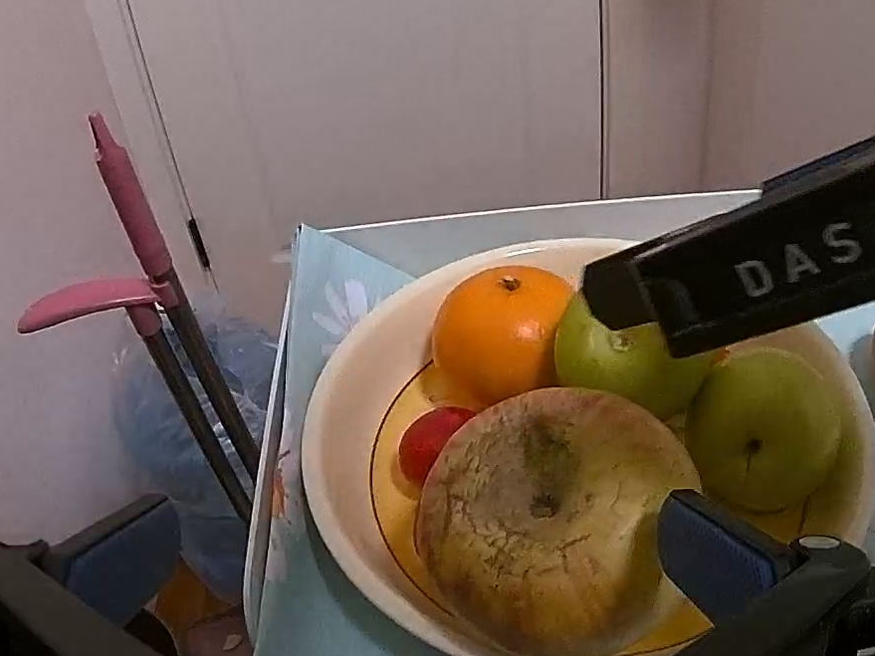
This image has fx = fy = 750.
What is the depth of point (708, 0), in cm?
108.2
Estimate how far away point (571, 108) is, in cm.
121.3
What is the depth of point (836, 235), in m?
0.10
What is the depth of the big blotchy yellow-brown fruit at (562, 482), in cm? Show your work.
Physical size ~ 6.6 cm
Endpoints: (509, 651), (591, 391)
Size in pixels = sqrt((591 - 509)**2 + (651 - 391)**2) = 273 px
Distance from the camera = focal length * physical size / size in pixels = 750 * 6.6 / 273 = 18.1 cm
